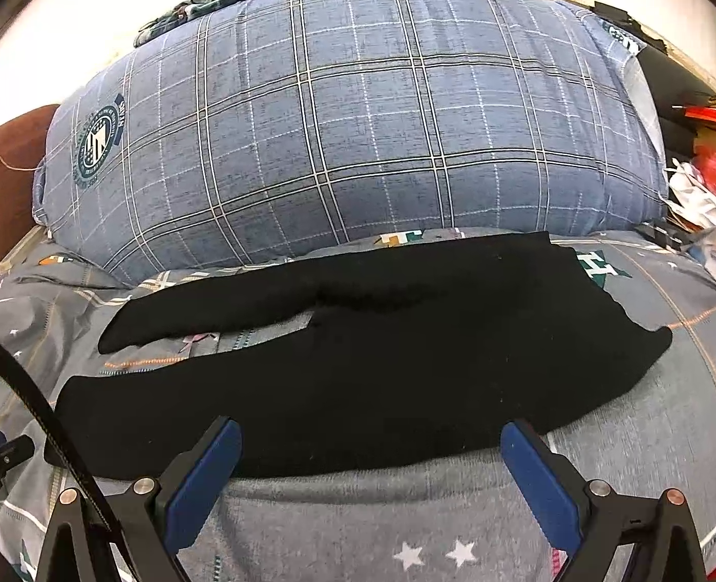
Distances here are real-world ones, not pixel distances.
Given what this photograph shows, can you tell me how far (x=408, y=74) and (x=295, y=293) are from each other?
1.101 feet

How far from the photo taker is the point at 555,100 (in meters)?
0.35

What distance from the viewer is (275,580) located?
0.12 meters

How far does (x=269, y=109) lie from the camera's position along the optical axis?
0.38 metres

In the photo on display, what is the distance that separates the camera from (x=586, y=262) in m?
0.31

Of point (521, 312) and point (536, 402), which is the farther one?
point (521, 312)

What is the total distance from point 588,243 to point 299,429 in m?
0.44

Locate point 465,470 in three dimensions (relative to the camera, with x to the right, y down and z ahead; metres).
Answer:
(0.064, 0.106, 0.158)

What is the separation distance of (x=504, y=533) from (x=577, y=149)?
1.674 ft

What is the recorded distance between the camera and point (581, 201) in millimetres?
400

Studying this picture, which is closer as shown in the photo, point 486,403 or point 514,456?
point 514,456

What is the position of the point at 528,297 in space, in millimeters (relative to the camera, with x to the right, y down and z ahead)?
(143, 3, 238)

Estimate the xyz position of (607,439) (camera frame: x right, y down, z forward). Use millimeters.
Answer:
(172, 97, 148)

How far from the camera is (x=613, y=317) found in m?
0.20

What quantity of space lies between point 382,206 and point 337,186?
0.07m

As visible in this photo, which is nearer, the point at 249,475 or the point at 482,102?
the point at 249,475

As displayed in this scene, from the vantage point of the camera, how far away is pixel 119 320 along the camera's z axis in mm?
348

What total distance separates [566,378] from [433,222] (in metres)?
0.30

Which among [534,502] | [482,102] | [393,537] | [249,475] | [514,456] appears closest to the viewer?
[534,502]

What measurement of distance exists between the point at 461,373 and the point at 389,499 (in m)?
0.10

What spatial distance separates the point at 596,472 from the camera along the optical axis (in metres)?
0.13

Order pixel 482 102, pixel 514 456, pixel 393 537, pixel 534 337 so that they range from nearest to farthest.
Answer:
1. pixel 514 456
2. pixel 393 537
3. pixel 534 337
4. pixel 482 102

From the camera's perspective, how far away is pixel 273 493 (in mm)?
160
